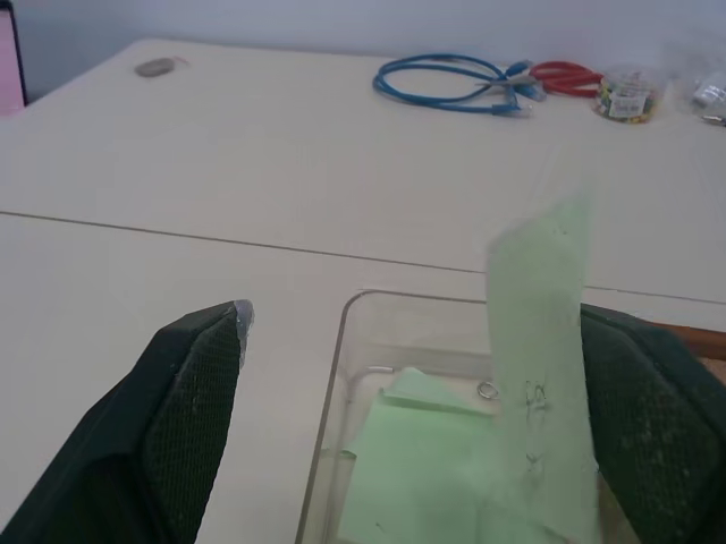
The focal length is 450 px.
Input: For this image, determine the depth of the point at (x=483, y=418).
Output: around 0.192 m
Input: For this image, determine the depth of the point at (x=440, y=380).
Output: around 0.206 m
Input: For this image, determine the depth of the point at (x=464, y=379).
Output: around 0.207 m
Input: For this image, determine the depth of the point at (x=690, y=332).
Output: around 0.232 m
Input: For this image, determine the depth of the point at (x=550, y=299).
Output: around 0.090 m
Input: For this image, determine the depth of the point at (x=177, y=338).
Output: around 0.076 m
